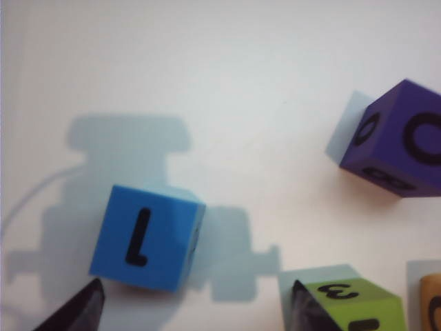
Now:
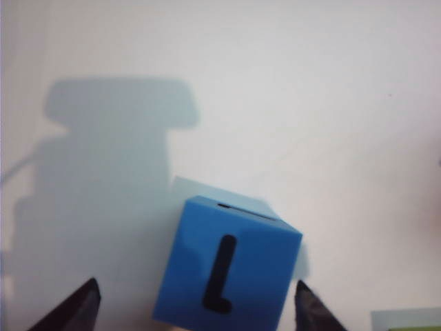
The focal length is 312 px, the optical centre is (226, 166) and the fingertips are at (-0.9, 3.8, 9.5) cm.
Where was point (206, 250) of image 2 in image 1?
[128, 221]
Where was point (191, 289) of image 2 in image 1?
[117, 250]
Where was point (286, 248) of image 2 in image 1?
[187, 213]
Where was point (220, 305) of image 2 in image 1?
[138, 260]
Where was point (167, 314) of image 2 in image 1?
[100, 270]
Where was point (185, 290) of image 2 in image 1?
[113, 251]
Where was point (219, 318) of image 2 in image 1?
[138, 270]
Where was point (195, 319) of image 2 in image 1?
[120, 272]
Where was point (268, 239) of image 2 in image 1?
[174, 208]
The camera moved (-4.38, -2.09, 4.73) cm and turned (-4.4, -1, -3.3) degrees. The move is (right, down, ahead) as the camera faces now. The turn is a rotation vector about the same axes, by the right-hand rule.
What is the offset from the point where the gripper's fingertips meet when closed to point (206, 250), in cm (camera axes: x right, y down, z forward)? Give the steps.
Same point in image 1: (128, 221)
Lens distortion: small
With the camera's turn undone = (128, 221) rotated by (4.4, 1, 3.3) degrees = (133, 191)
Disparity in x = 133 - 206 = -73 px
Pixels from centre = 133 - 226 = -93 px
Depth = (focal length · move right - pixels from centre · move ahead) / disparity = (312 · (-4.38) - (-93) · 4.73) / (-73) = (-1366.56 - (-439.89)) / (-73) = -926.67 / (-73) = 12.7 cm
Right of the camera = (x - centre x) · depth / focal length = (206 - 226) · 12.7 / 312 = -0.8 cm
Down from the camera = (y - centre y) · depth / focal length = (250 - 166) · 12.7 / 312 = 3.4 cm
Offset = (right, down, depth) - fingertips = (-0.8, 3.4, 12.7) - (-0.9, 3.8, 9.5) = (0.1, -0.4, 3.2) cm
Between the fingers? no
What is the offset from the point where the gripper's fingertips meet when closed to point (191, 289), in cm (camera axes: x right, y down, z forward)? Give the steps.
Same point in image 1: (117, 250)
Lens distortion: small
With the camera's turn undone = (117, 250) rotated by (4.4, 1, 3.3) degrees = (121, 218)
Disparity in y = 218 - 289 = -71 px
Pixels from centre = 218 - 166 = 52 px
Depth = (focal length · move down - pixels from centre · move ahead) / disparity = (312 · (-2.09) - 52 · 4.73) / (-71) = (-652.08 - 245.96) / (-71) = -898.04 / (-71) = 12.6 cm
Right of the camera = (x - centre x) · depth / focal length = (191 - 226) · 12.6 / 312 = -1.4 cm
Down from the camera = (y - centre y) · depth / focal length = (289 - 166) · 12.6 / 312 = 5.0 cm
Offset = (right, down, depth) - fingertips = (-1.4, 5.0, 12.6) - (-0.9, 3.8, 9.5) = (-0.5, 1.2, 3.1) cm
Between the fingers? no
